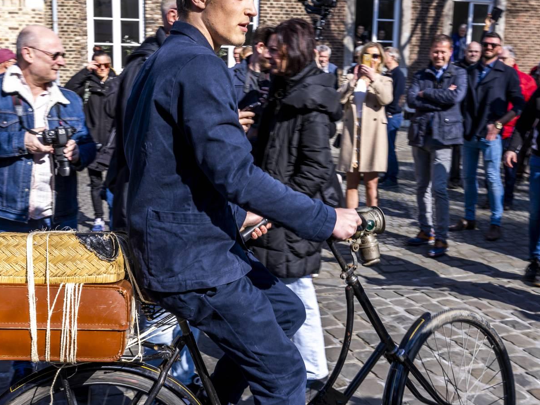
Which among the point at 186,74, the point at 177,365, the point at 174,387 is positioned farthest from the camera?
the point at 177,365

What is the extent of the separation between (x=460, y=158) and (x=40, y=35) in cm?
812

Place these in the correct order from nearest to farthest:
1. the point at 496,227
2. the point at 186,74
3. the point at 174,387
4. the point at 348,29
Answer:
the point at 186,74 → the point at 174,387 → the point at 496,227 → the point at 348,29

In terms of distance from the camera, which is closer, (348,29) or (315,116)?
(315,116)

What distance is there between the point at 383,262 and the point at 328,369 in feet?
8.98

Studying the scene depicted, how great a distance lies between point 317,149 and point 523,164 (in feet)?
24.8

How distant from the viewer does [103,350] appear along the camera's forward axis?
235 centimetres

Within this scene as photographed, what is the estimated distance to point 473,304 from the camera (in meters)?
5.66

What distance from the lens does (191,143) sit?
7.13 ft

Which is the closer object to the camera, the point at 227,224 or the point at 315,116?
the point at 227,224

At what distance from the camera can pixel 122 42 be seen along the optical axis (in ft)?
56.3

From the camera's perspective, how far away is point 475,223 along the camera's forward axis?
8.22 metres

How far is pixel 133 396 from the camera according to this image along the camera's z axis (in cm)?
255

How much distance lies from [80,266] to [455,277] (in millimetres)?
4619

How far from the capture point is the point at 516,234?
316 inches

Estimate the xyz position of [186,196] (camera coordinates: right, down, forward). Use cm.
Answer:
(-25, -2, 228)

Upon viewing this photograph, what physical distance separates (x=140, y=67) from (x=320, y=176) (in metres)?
1.25

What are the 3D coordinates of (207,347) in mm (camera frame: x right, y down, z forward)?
(-395, 925, 4730)

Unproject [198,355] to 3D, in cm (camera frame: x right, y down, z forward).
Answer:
(-25, 53, 259)

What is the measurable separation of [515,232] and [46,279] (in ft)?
22.1

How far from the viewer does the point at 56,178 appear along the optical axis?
406 cm

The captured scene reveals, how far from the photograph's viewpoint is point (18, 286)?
2.34m

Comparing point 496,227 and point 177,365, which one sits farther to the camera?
point 496,227
